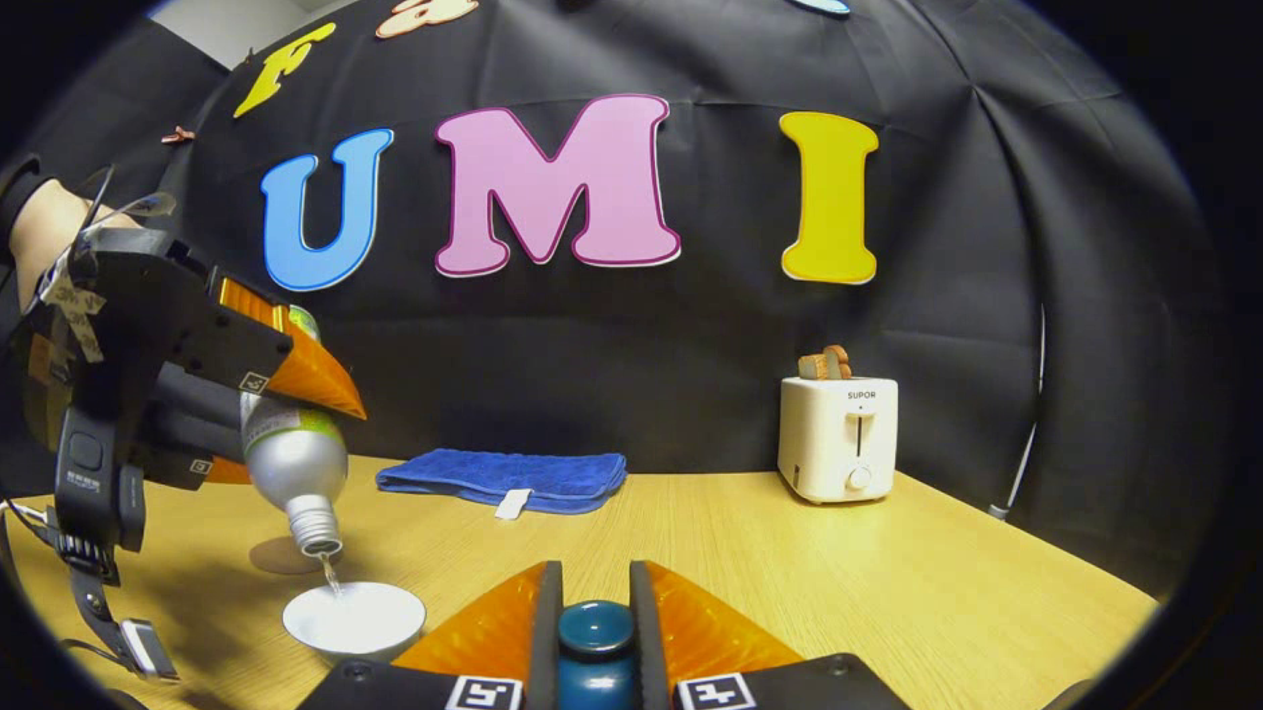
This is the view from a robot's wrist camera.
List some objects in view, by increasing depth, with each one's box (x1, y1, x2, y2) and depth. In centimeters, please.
1. white bowl: [282, 581, 425, 662], 17.4 cm
2. white toaster: [777, 377, 898, 503], 44.6 cm
3. yellow letter: [780, 111, 878, 285], 48.7 cm
4. blue towel: [376, 448, 625, 514], 54.6 cm
5. pink letter: [436, 94, 680, 276], 55.2 cm
6. blue letter: [260, 129, 393, 291], 63.8 cm

